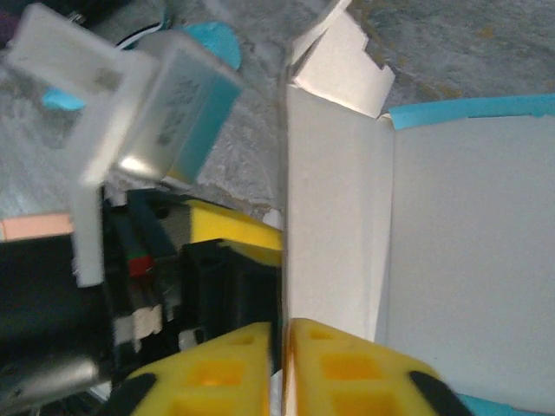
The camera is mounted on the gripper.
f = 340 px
Q: Which sits further from the lens, the spot at pixel (283, 36) or the small white packet at (166, 104)? Reply in plain English.
A: The spot at pixel (283, 36), I'd say.
Q: distance camera the spot at pixel (249, 51)
Use inches. Reply in plain English.
A: Roughly 10.5 inches.
Q: What distance separates the spot at pixel (502, 395) from the camera in inches? Reply in plain English.
A: Roughly 8.6 inches.
